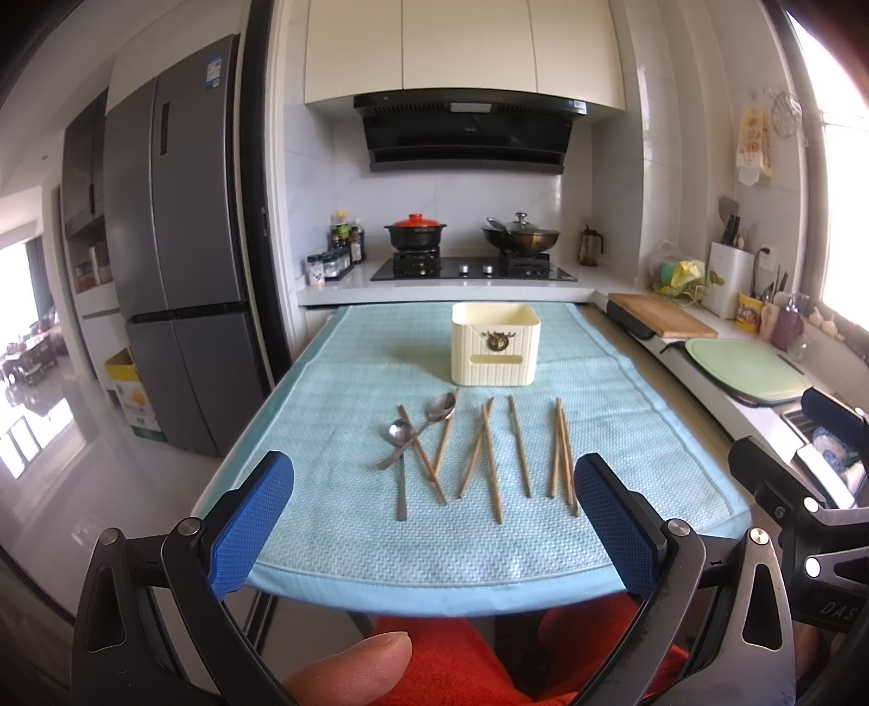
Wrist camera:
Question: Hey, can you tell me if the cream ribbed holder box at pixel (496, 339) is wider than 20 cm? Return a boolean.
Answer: False

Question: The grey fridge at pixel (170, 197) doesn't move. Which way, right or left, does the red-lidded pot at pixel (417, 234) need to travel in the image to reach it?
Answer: left

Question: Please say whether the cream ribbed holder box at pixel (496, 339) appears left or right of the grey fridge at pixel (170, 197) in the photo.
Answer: right

